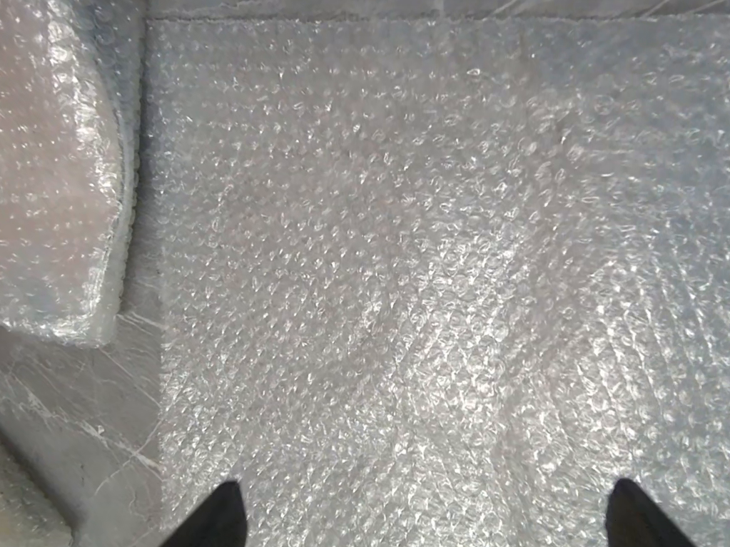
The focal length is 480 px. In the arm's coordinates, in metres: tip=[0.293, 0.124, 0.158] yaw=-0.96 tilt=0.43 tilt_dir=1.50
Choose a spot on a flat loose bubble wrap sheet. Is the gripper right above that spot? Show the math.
Flat loose bubble wrap sheet: at (571, 260)
Going straight down, the gripper lands at: (533, 287)
Error right in the image ≈ 0.017 m
Error up in the image ≈ 0.014 m
Image right, in the arm's axes = (cos(yaw), sin(yaw)) = (cos(-0.96), sin(-0.96)) = (0.574, -0.819)
Image up, in the arm's axes = (-sin(yaw), cos(yaw)) = (0.819, 0.574)
Move = error right × image right + error up × image up = 0.017 × (0.574, -0.819) + 0.014 × (0.819, 0.574) = (0.021, -0.006) m
Goal = tip + move = (0.293, 0.124) + (0.021, -0.006) = (0.314, 0.118) m
Distance to move = √(0.021² + (-0.006)²) = 0.022 m
Lined up (within 0.02 m)? 0.022 ≥ 0.02, so no
